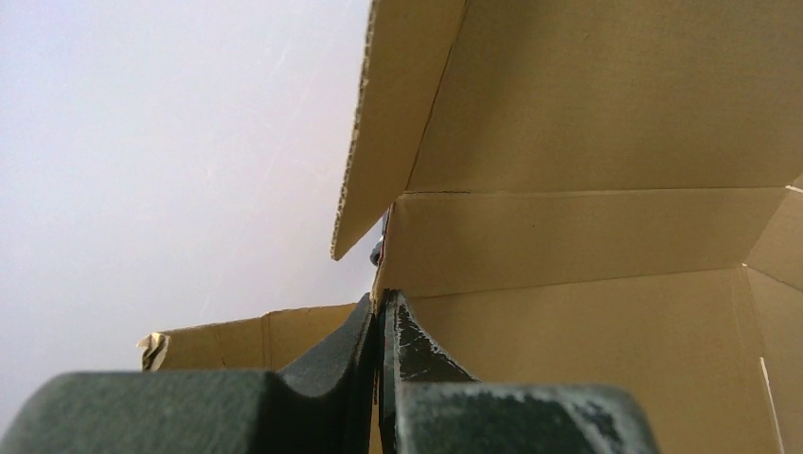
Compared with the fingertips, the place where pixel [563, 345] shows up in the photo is lower.
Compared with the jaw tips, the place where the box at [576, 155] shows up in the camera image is higher.
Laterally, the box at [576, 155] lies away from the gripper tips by 8.3 centimeters to the right.
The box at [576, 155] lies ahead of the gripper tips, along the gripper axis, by 6.3 centimeters.
